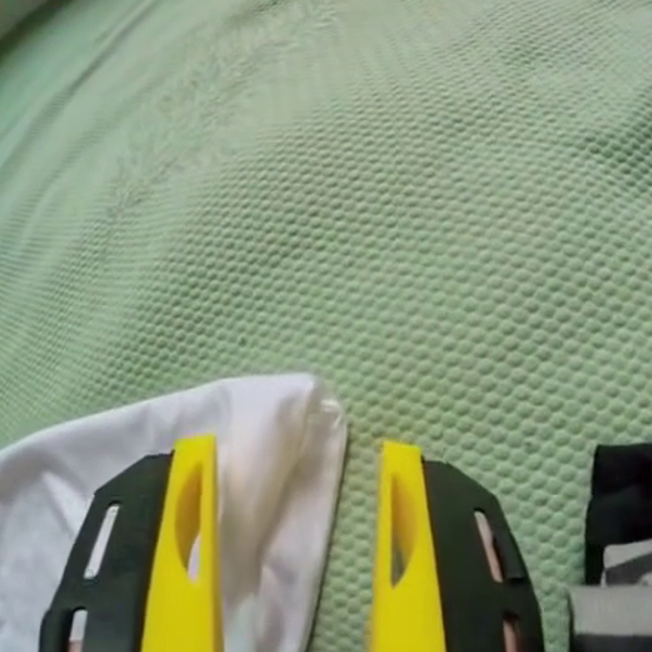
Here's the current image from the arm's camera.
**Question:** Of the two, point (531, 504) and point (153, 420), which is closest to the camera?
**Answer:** point (531, 504)

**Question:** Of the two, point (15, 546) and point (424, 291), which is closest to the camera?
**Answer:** point (424, 291)

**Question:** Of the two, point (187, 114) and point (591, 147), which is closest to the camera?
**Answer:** point (591, 147)

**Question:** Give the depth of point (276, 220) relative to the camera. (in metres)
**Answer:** 0.250 m

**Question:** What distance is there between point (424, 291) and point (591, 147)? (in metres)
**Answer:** 0.136 m

